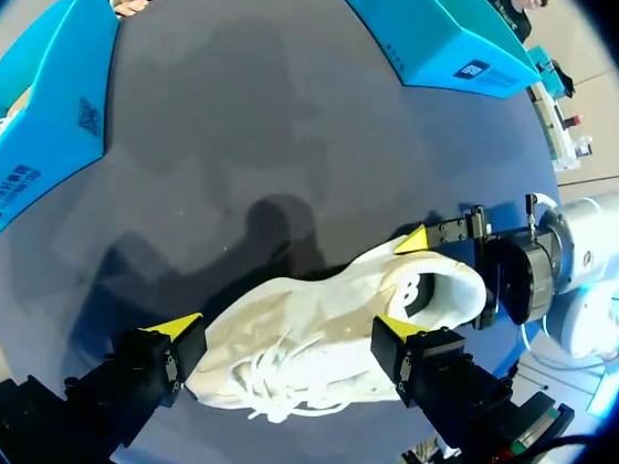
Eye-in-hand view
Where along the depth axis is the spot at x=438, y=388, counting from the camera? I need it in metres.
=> 0.050 m
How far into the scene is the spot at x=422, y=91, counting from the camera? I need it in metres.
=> 0.279 m
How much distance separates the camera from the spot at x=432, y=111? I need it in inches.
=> 11.1 in
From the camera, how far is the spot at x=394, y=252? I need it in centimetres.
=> 23.2 cm
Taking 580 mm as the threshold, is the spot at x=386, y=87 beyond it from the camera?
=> no
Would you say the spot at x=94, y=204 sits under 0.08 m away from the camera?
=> no
